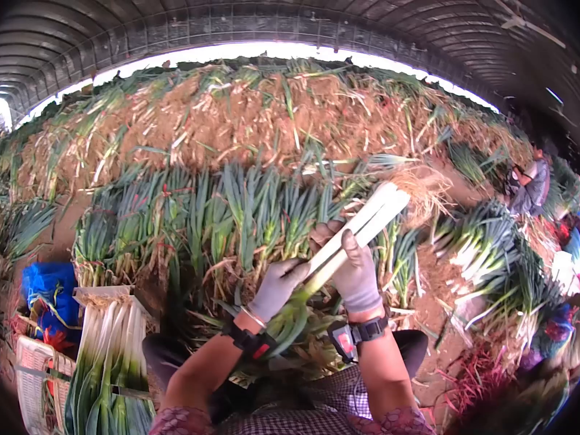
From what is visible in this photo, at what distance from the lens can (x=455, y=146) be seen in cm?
199.0

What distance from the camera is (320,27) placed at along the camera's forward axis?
5.024 metres

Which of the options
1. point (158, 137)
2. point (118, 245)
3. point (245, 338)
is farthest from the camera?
point (158, 137)

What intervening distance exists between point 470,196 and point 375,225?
1.992 metres

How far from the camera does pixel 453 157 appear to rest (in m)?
1.901

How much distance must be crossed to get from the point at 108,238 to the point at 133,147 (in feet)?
2.542

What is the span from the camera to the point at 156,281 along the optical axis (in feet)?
2.560

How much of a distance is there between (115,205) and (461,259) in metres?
2.048

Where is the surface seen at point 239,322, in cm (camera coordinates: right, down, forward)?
(-8.2, 17.4, 33.1)

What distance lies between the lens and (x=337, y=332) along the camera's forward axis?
12.19 inches

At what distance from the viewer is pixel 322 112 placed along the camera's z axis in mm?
1592

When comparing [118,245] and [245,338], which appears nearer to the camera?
[245,338]

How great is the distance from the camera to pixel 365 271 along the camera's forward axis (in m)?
0.314

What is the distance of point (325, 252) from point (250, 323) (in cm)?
17.4

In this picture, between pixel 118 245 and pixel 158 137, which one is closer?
pixel 118 245

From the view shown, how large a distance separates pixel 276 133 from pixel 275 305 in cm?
139.8

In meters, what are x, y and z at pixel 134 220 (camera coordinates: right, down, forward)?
(-0.820, 0.021, 0.972)

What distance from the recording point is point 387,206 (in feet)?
1.013

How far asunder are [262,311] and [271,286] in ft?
0.150

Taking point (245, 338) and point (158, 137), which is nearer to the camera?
point (245, 338)

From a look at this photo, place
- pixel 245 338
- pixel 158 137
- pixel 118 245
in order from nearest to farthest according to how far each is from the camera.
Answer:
pixel 245 338 < pixel 118 245 < pixel 158 137

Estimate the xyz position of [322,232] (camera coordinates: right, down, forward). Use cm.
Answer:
(5.3, 2.5, 35.7)

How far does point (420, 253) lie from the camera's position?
1070 mm
